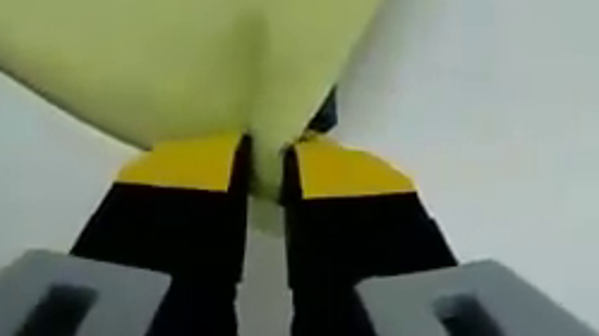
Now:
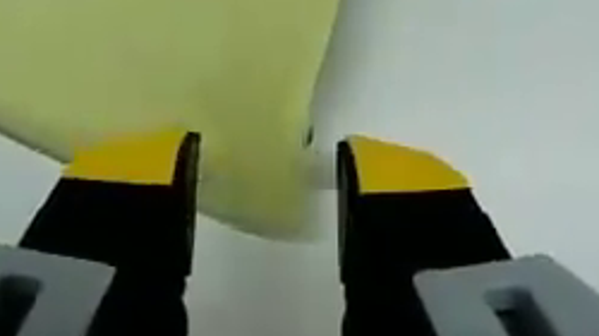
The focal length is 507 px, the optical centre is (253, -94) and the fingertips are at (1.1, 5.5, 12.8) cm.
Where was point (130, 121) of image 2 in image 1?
[155, 82]
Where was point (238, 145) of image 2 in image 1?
[261, 124]
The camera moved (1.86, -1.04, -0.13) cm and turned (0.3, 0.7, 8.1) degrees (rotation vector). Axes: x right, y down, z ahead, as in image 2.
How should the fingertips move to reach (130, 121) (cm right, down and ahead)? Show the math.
Match in image 1: (155, 82)
Lens distortion: too large to triangulate
Estimated depth ~ 15.1 cm
Right of the camera ~ -4.0 cm
Down from the camera ~ 7.0 cm
From the fingertips = (right, down, depth) - fingertips = (-4.0, 7.0, 15.1) - (1.1, 5.5, 12.8) = (-5.1, 1.5, 2.3) cm
Between the fingers? no
